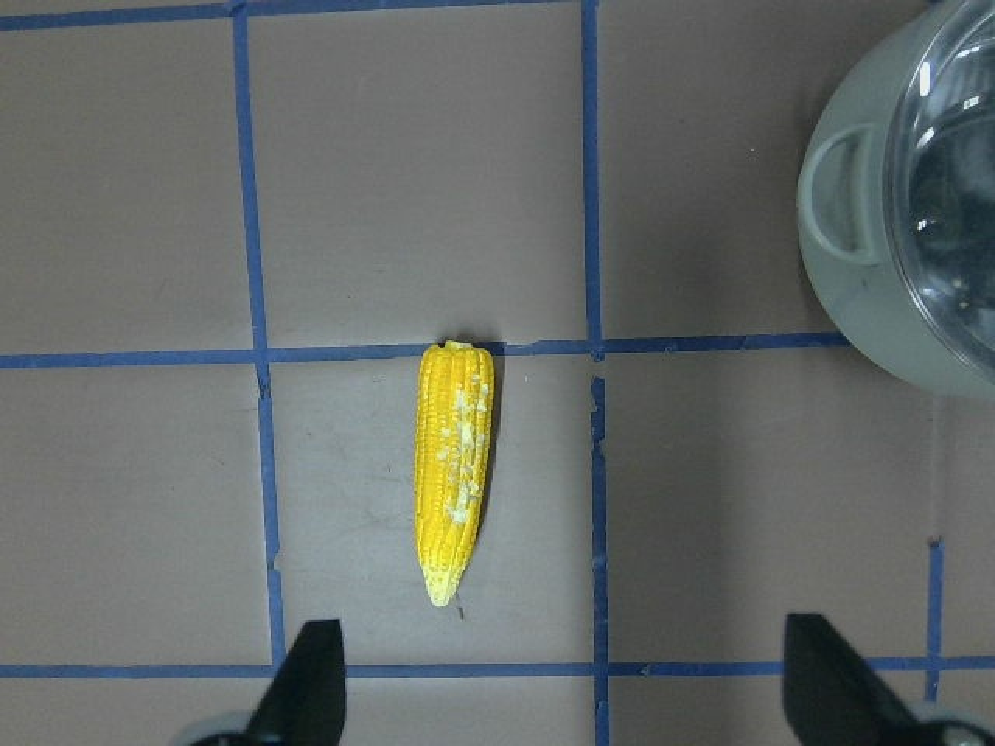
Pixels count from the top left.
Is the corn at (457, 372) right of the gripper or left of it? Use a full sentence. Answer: The lateral correction needed for the corn is to the left.
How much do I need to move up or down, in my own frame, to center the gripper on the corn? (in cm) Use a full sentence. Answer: Viewed through the wrist-mounted camera, the corn is displaced vertically from the gripper's boresight by 2.5 centimetres up.
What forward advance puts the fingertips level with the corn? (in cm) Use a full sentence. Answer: Projected onto the approach axis, the distance from the fingertips to the corn comes to 31.1 centimetres.
